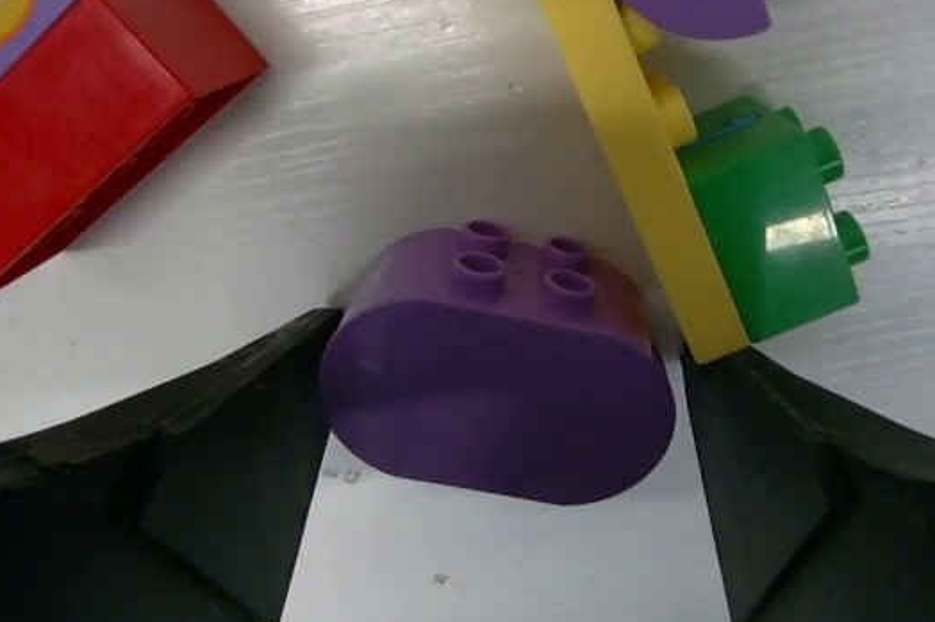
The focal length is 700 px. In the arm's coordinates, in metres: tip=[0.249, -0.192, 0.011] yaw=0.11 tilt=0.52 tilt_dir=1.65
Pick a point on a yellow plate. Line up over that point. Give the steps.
Yellow plate: at (591, 50)
Going straight down, the gripper lands at: (508, 330)
Offset right in the image ≈ 0.014 m
Offset up in the image ≈ 0.060 m
Image right, in the arm's axes = (cos(yaw), sin(yaw)) = (cos(0.11), sin(0.11)) = (0.994, 0.110)
Image up, in the arm's axes = (-sin(yaw), cos(yaw)) = (-0.110, 0.994)
Move = offset right × image right + offset up × image up = 0.014 × (0.994, 0.110) + 0.060 × (-0.110, 0.994) = (0.007, 0.061) m
Goal = tip + move = (0.249, -0.192) + (0.007, 0.061) = (0.256, -0.131) m
Length of the move = √(0.007² + 0.061²) = 0.061 m
Already lined up (within 0.02 m)? 0.061 ≥ 0.02, so no
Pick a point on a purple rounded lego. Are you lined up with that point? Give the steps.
Purple rounded lego: at (498, 389)
Going straight down, the gripper lands at: (508, 330)
Offset right in the image ≈ -0.001 m
Offset up in the image ≈ 0.004 m
Image right, in the arm's axes = (cos(yaw), sin(yaw)) = (cos(0.11), sin(0.11)) = (0.994, 0.110)
Image up, in the arm's axes = (-sin(yaw), cos(yaw)) = (-0.110, 0.994)
Move = offset right × image right + offset up × image up = -0.001 × (0.994, 0.110) + 0.004 × (-0.110, 0.994) = (-0.001, 0.004) m
Goal = tip + move = (0.249, -0.192) + (-0.001, 0.004) = (0.248, -0.188) m
Length of the move = √((-0.001)² + 0.004²) = 0.004 m
Lined up (within 0.02 m)? 0.004 < 0.02, so yes
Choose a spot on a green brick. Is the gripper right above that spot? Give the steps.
Green brick: at (769, 220)
Going straight down, the gripper lands at: (508, 330)
Offset right in the image ≈ 0.043 m
Offset up in the image ≈ 0.034 m
Image right, in the arm's axes = (cos(yaw), sin(yaw)) = (cos(0.11), sin(0.11)) = (0.994, 0.110)
Image up, in the arm's axes = (-sin(yaw), cos(yaw)) = (-0.110, 0.994)
Move = offset right × image right + offset up × image up = 0.043 × (0.994, 0.110) + 0.034 × (-0.110, 0.994) = (0.039, 0.039) m
Goal = tip + move = (0.249, -0.192) + (0.039, 0.039) = (0.288, -0.153) m
Length of the move = √(0.039² + 0.039²) = 0.055 m
Lined up (within 0.02 m)? 0.055 ≥ 0.02, so no
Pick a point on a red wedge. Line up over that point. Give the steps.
Red wedge: at (91, 104)
Going straight down, the gripper lands at: (508, 330)
Offset right in the image ≈ -0.060 m
Offset up in the image ≈ 0.052 m
Image right, in the arm's axes = (cos(yaw), sin(yaw)) = (cos(0.11), sin(0.11)) = (0.994, 0.110)
Image up, in the arm's axes = (-sin(yaw), cos(yaw)) = (-0.110, 0.994)
Move = offset right × image right + offset up × image up = -0.060 × (0.994, 0.110) + 0.052 × (-0.110, 0.994) = (-0.065, 0.045) m
Goal = tip + move = (0.249, -0.192) + (-0.065, 0.045) = (0.184, -0.147) m
Length of the move = √((-0.065)² + 0.045²) = 0.079 m
Already lined up (within 0.02 m)? 0.079 ≥ 0.02, so no
